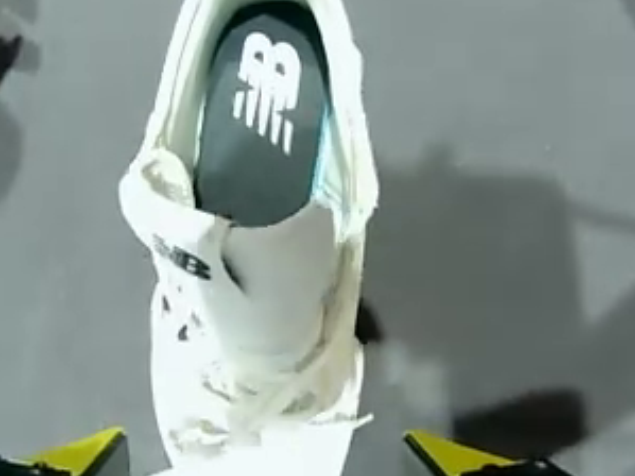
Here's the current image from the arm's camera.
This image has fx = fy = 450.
Between pixel (621, 309) and pixel (264, 462), the nearer to the camera turns out to be pixel (264, 462).
The image puts pixel (60, 5) at a depth of 249 mm.
Between pixel (255, 207) and pixel (616, 317), the nearer to the camera turns out to be pixel (255, 207).
Pixel (381, 26) has a depth from the camera of 256 mm.
Pixel (115, 75) lies at roughly 248 mm from the camera.
